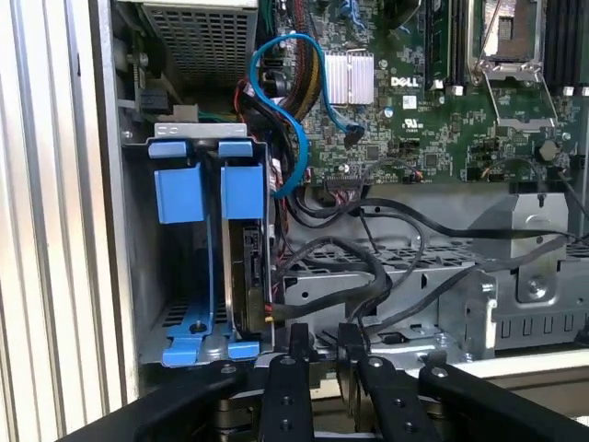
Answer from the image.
Need depth of the drive cage at (198, 132) from the camera.
=> 17.7 centimetres
Point (221, 390) nearer to the lens than the disk at (253, 271)? Answer yes or no.
=> yes
Any idea how far the drive cage at (198, 132) is from the disk at (253, 271)?
=> 7.6 centimetres
Is the motherboard at (414, 102) nearer to the point the photo was taken from than point (151, 340)? Answer yes or no.
=> no
